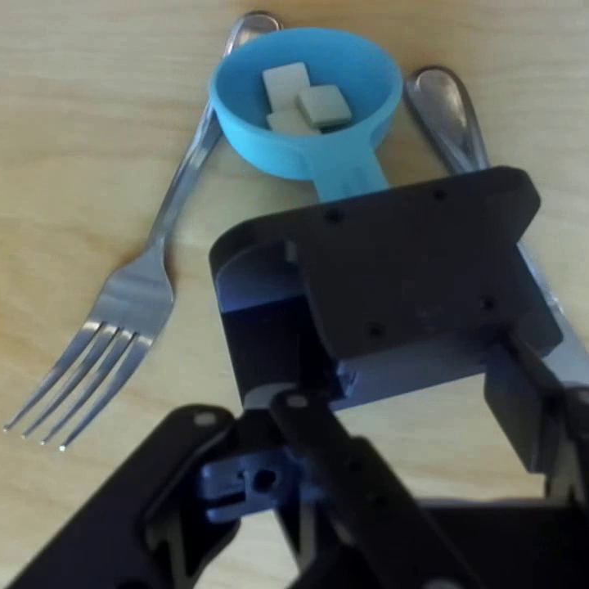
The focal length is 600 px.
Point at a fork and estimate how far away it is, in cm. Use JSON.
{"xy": [133, 299], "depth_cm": 21.7}
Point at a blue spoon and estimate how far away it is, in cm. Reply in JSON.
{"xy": [304, 155], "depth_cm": 19.7}
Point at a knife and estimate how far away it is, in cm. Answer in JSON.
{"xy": [452, 122], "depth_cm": 25.1}
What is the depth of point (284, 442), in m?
0.116
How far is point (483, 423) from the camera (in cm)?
20.1
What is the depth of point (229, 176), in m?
0.243
